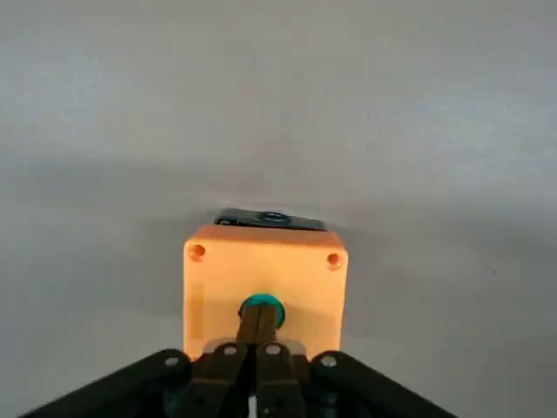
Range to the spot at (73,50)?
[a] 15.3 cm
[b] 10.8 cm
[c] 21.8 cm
[c]
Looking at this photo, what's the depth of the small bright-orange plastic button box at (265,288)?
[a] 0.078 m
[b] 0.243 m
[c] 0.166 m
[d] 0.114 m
[c]
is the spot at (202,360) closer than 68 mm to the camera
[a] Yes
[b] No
[b]
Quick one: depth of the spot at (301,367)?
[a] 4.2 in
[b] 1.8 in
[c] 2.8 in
[a]
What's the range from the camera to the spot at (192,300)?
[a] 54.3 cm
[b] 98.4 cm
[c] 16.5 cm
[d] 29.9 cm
[c]
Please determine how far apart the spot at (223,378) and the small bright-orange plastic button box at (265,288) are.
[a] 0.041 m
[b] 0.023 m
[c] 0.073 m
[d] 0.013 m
[c]
